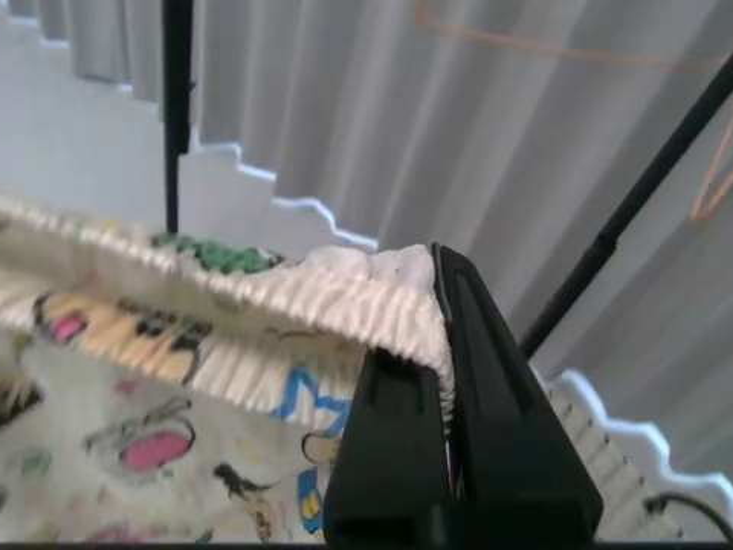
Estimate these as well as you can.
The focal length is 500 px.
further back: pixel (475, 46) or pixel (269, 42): pixel (269, 42)
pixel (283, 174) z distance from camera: 1.57 m
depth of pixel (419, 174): 1.33 m
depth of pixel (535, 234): 1.22 m
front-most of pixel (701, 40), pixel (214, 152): pixel (701, 40)
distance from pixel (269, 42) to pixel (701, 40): 1.07 m
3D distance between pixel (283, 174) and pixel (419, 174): 0.47 m
